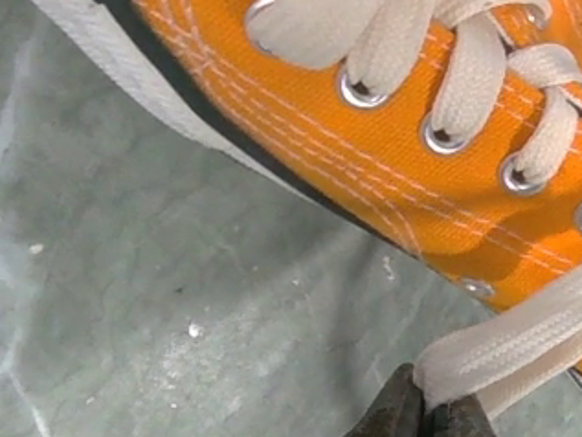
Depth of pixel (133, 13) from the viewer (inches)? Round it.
Roughly 5 in.
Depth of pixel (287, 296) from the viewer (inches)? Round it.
Roughly 7 in.
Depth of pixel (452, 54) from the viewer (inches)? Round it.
Roughly 5 in.
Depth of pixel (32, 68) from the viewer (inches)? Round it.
Roughly 6 in.
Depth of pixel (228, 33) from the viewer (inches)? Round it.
Roughly 5 in.
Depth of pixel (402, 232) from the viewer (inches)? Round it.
Roughly 6 in.
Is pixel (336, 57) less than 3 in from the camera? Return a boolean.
False
